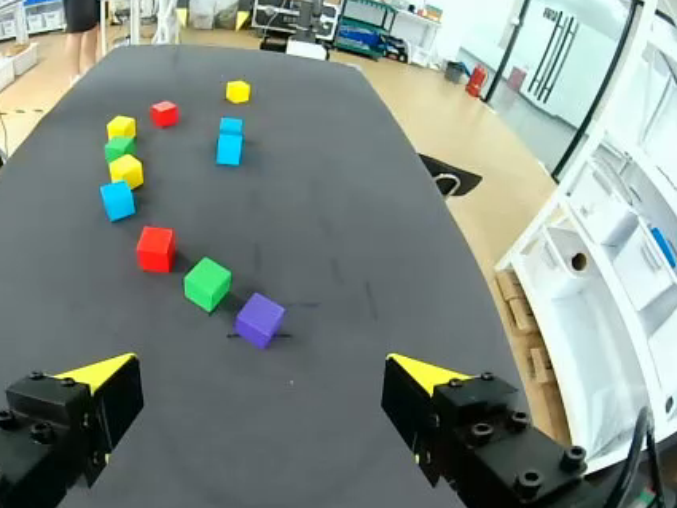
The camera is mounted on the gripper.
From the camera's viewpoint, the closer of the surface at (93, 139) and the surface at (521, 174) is the surface at (93, 139).
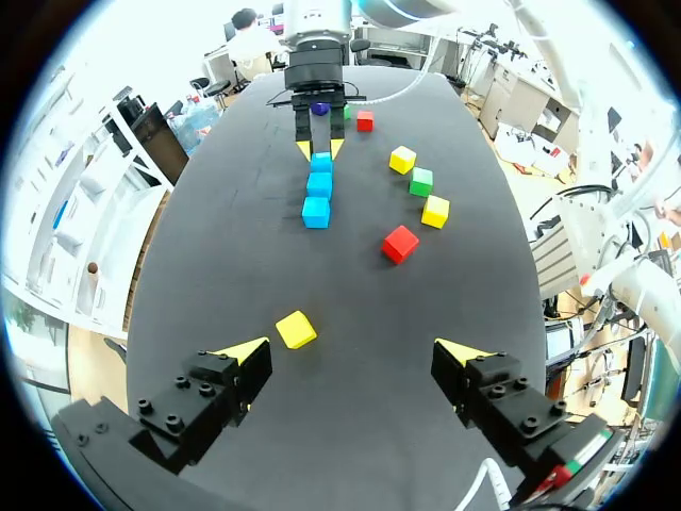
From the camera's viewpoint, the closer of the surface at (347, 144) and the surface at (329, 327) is the surface at (329, 327).
